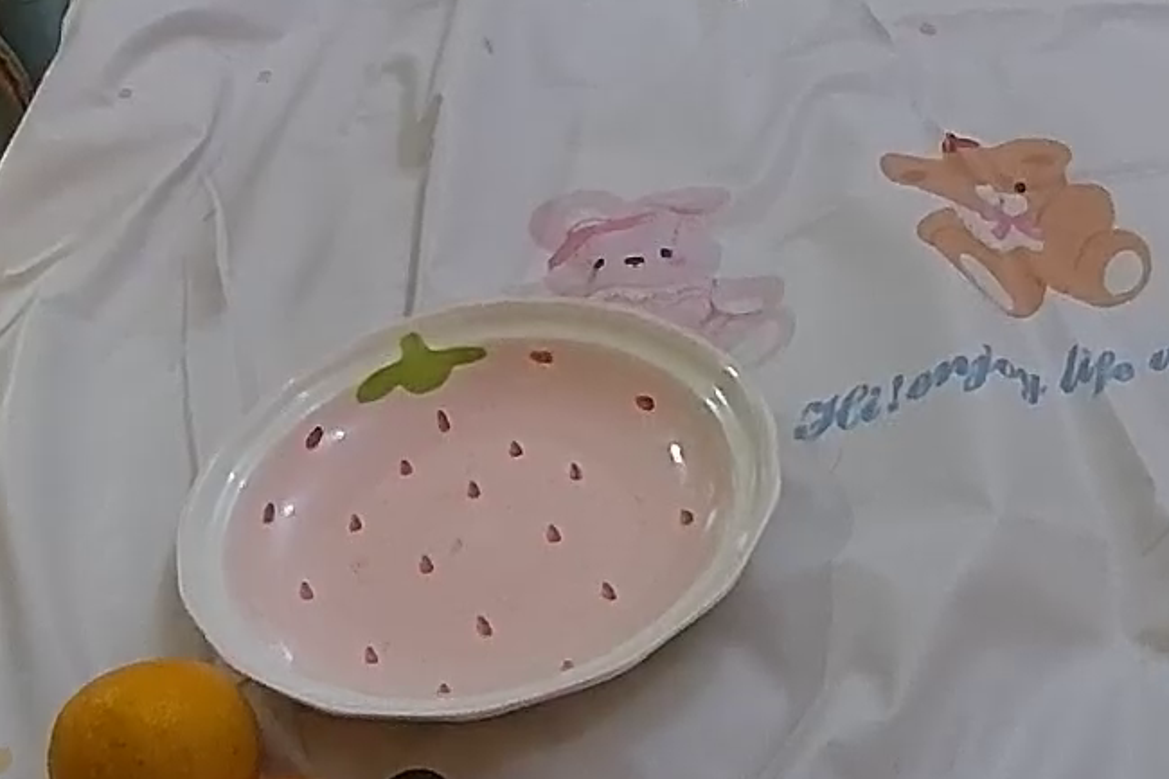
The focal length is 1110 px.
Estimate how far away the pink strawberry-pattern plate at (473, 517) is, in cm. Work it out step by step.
True size ≈ 19.8 cm
Edges: (183, 600), (770, 416)
Size in pixels = √((770 − 183)² + (600 − 416)²) = 615 px
Distance from the camera = focal length × true size / size in pixels = 1110 × 19.8 / 615 = 35.7 cm
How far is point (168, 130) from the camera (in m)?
0.57
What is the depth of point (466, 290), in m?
0.46
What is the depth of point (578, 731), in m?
0.30
